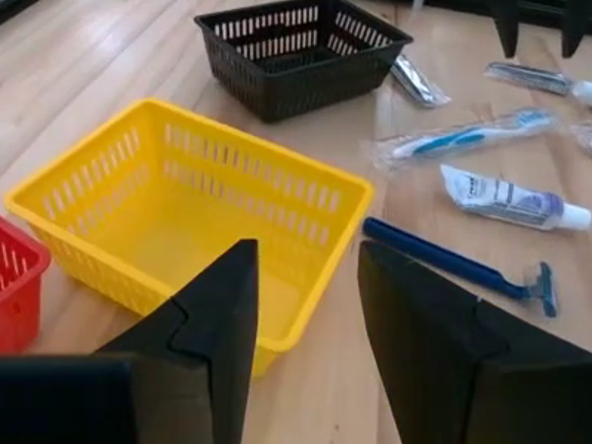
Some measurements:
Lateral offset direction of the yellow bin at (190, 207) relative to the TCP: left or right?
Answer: left
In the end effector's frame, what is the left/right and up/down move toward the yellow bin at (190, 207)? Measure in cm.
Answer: left by 6.0 cm and down by 6.5 cm
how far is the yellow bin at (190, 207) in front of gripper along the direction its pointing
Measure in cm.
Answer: 18.6 cm
